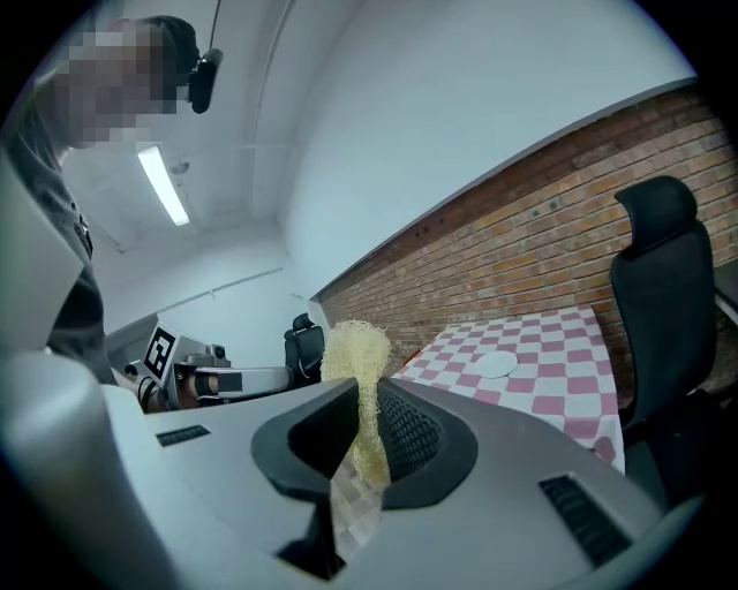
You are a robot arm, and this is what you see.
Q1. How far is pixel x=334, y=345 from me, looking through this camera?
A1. In camera coordinates, pixel x=334, y=345 has a depth of 11.8 cm.

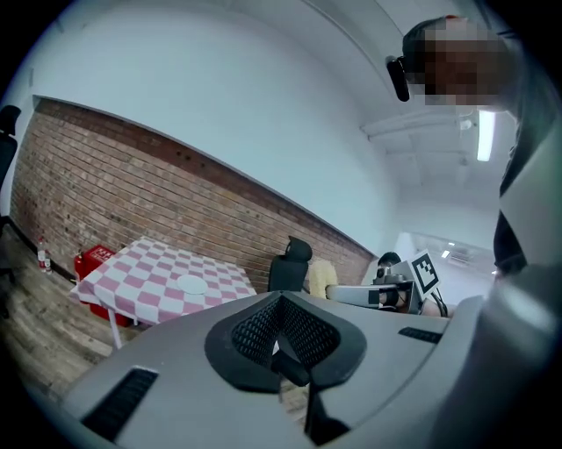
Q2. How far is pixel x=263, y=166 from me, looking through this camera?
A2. In camera coordinates, pixel x=263, y=166 has a depth of 88.4 cm.

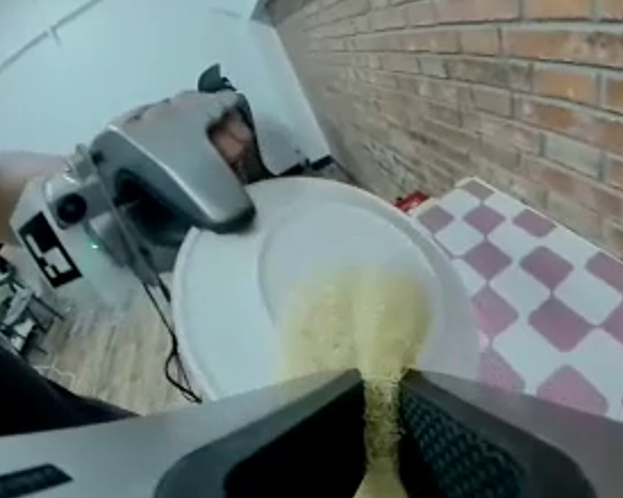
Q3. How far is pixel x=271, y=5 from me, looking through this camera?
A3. In camera coordinates, pixel x=271, y=5 has a depth of 200.8 cm.

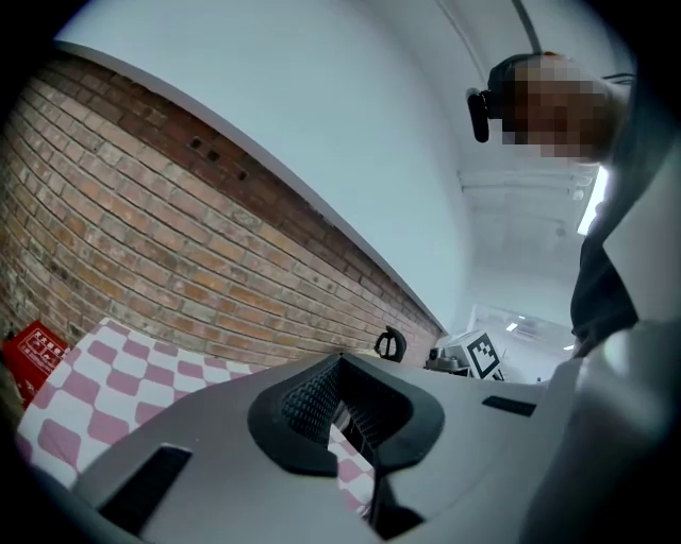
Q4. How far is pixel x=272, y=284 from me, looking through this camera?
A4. In camera coordinates, pixel x=272, y=284 has a depth of 57.9 cm.

